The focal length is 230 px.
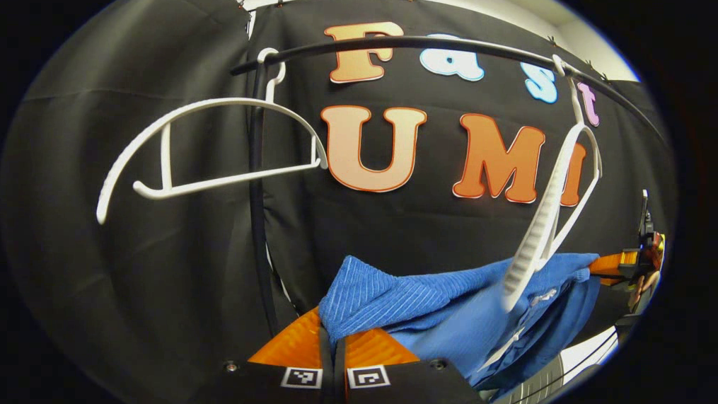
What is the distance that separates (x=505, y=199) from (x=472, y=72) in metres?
0.497

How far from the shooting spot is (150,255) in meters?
0.326

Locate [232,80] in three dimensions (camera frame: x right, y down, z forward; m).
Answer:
(-0.404, -0.466, 0.560)

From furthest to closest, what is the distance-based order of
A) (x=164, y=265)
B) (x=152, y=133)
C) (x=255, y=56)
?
(x=255, y=56) > (x=164, y=265) > (x=152, y=133)

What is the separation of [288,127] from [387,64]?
40.9 cm

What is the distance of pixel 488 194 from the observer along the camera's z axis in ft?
2.223

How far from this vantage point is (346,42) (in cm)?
19.1

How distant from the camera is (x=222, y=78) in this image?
1.683 ft

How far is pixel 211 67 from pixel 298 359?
0.778 meters

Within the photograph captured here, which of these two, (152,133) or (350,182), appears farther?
(350,182)

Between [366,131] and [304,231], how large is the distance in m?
0.487

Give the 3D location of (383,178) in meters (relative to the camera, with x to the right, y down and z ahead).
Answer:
(0.076, -0.083, 0.704)

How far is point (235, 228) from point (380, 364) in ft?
2.308

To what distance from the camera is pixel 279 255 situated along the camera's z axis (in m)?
0.852

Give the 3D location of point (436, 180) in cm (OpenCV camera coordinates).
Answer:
(25.1, -8.0, 69.4)

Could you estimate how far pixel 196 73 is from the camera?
1.317ft

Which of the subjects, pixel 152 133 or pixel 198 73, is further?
pixel 198 73

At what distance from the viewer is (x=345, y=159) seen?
69.3cm

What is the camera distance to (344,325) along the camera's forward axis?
0.341ft

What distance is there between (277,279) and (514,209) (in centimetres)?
98.3

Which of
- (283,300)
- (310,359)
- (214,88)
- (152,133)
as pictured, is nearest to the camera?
(310,359)

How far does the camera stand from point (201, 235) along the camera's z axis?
502mm

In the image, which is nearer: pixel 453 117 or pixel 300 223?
pixel 453 117
